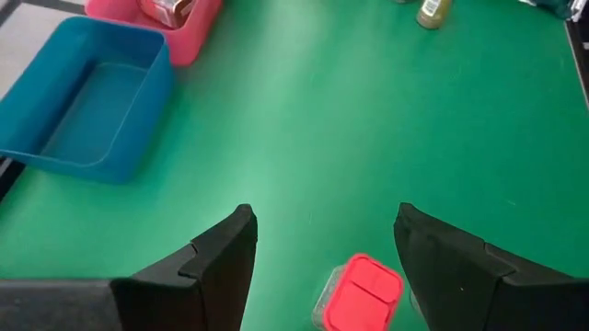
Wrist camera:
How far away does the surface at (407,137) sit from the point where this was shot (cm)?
~40.4 centimeters
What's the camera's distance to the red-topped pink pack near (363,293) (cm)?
~23.2 centimeters
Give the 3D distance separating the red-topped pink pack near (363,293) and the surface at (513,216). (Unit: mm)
~256 millimeters
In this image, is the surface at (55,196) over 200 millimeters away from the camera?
Yes
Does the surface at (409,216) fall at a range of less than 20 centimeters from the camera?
Yes
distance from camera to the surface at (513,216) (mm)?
~365 millimeters
